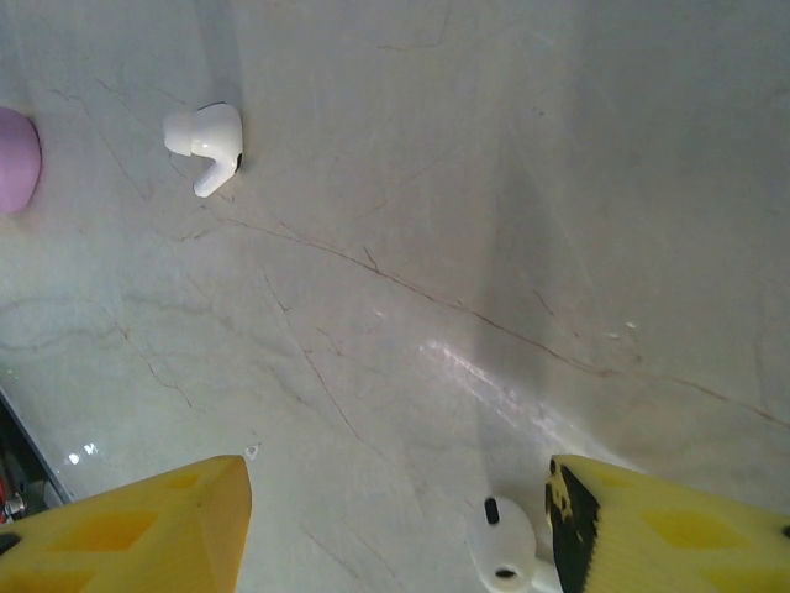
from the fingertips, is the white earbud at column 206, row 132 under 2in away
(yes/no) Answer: No
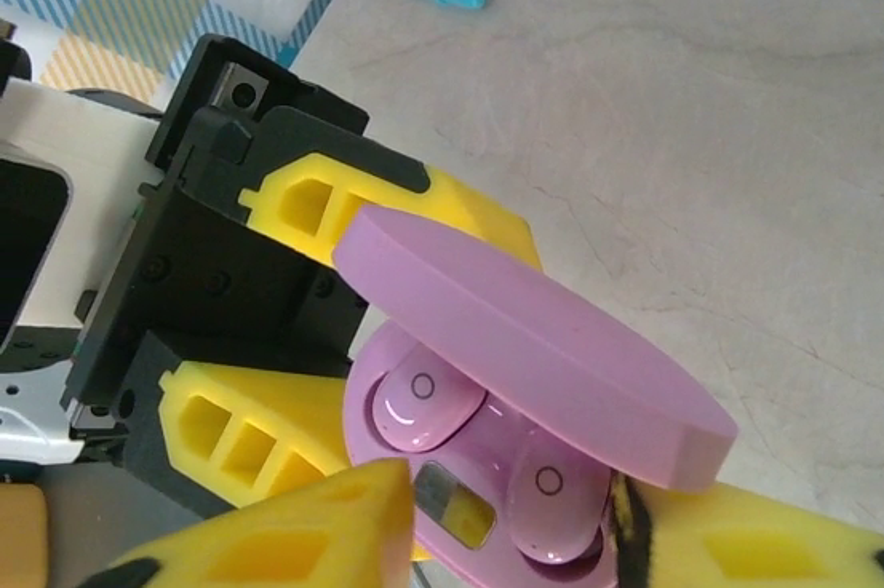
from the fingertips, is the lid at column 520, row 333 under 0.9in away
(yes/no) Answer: No
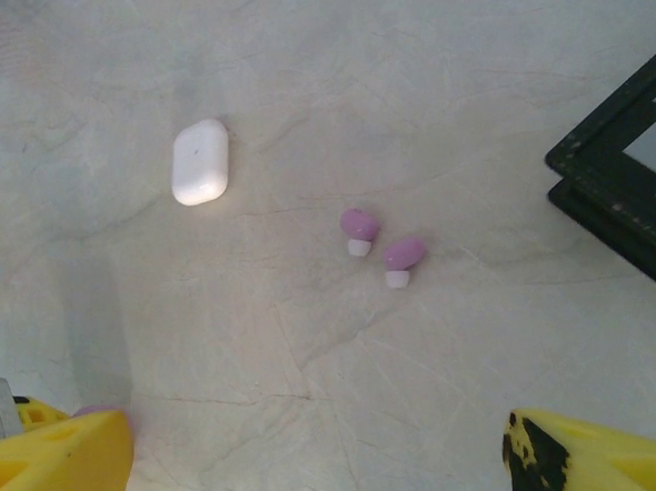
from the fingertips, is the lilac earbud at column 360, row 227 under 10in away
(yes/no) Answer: Yes
